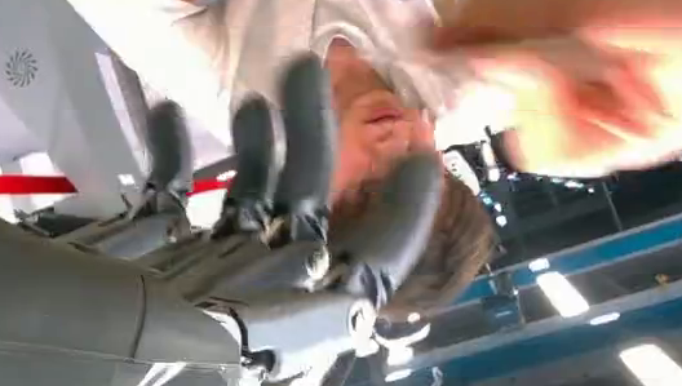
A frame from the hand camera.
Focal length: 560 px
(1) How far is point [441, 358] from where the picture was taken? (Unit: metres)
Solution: 3.42
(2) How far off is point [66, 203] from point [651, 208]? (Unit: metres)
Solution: 5.19
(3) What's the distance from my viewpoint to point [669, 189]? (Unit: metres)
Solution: 5.18
